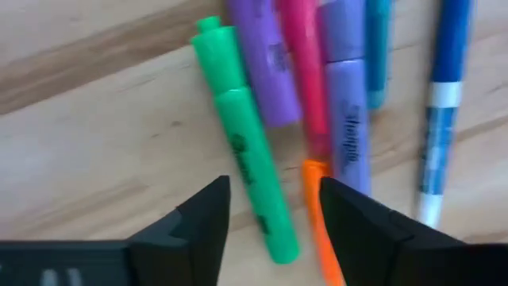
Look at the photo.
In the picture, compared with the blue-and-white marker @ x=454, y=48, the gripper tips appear lower.
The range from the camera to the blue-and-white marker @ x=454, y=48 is 0.118 meters.
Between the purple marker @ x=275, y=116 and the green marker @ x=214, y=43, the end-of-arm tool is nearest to the purple marker.
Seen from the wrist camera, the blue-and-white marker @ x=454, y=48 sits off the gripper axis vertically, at 0.057 meters up.
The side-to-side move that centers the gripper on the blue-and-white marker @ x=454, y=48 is 0.082 meters to the right.
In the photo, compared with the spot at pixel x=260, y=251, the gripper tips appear higher.
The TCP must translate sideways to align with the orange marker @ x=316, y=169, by 0.021 meters to the right.
